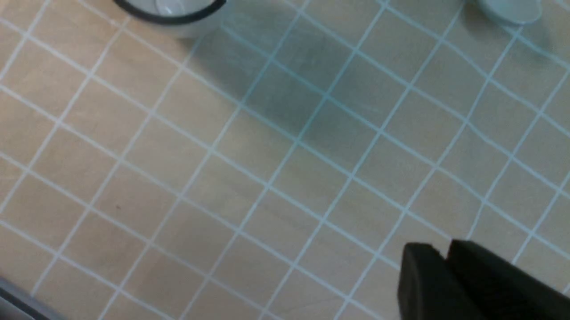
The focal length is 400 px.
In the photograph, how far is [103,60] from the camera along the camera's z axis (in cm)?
27.9

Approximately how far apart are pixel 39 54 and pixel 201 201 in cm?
14.8

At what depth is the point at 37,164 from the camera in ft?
0.913

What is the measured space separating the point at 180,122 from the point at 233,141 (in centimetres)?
3.9

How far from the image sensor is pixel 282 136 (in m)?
0.292

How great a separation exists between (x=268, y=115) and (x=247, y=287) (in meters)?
0.126

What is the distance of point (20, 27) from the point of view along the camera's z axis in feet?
0.897

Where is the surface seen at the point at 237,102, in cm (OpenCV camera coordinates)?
(-4.0, -4.6, 28.8)

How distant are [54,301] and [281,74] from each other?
0.739 ft

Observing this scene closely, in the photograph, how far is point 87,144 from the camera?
0.281m

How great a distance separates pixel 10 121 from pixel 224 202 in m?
0.155

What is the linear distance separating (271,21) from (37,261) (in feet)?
0.770

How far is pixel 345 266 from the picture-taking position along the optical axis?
0.300 meters

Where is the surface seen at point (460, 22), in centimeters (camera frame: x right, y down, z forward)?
(12.4, -10.8, 30.1)

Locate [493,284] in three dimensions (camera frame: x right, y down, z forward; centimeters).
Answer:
(4.9, 2.9, 9.9)

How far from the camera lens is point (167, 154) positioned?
286 millimetres

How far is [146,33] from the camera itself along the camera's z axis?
281mm

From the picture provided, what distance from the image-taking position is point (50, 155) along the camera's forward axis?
0.279 m
